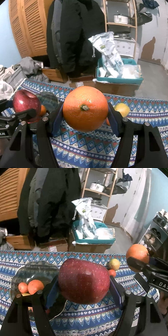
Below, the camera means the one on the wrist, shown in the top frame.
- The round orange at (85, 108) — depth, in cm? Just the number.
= 8.1
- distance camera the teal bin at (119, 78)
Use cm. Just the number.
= 49.6
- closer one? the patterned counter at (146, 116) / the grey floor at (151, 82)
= patterned counter
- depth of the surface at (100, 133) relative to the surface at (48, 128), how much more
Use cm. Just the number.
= 20.7
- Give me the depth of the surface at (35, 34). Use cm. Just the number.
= 63.5
